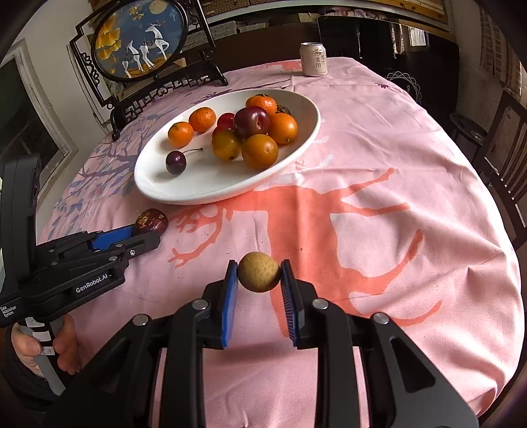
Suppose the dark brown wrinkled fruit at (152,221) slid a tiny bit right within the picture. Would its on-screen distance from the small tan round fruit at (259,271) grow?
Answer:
no
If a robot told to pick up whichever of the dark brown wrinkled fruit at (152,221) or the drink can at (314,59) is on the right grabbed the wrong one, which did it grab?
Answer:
the dark brown wrinkled fruit
